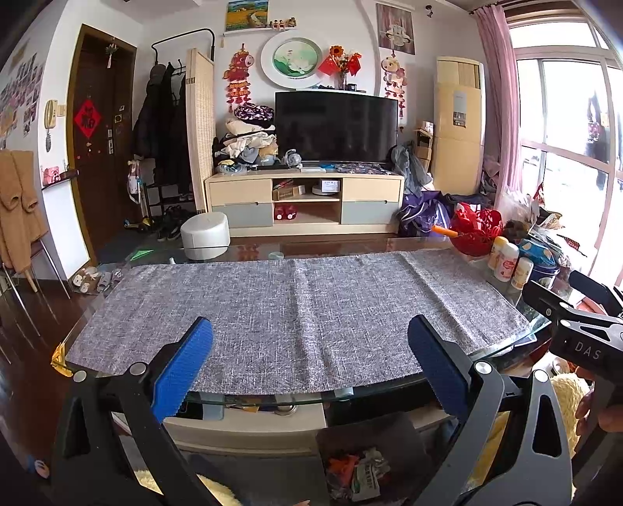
Prompt: How far is the dark bin located at (x=370, y=436) from me, looking through this camera? No need to be exact. Don't use digits.
Response: Thirty-four centimetres

Prompt: Which of the spot at pixel (x=397, y=63) or the spot at pixel (x=387, y=447) is the shorter distance from the camera?
Response: The spot at pixel (x=387, y=447)

Prompt: Pick the farther one: the grey cloth located at (x=296, y=311) or the spot at pixel (x=308, y=79).
Response: The spot at pixel (x=308, y=79)

Prompt: In terms of distance to the camera, which is greater: the spot at pixel (x=393, y=278) or the spot at pixel (x=154, y=88)?
Response: The spot at pixel (x=154, y=88)

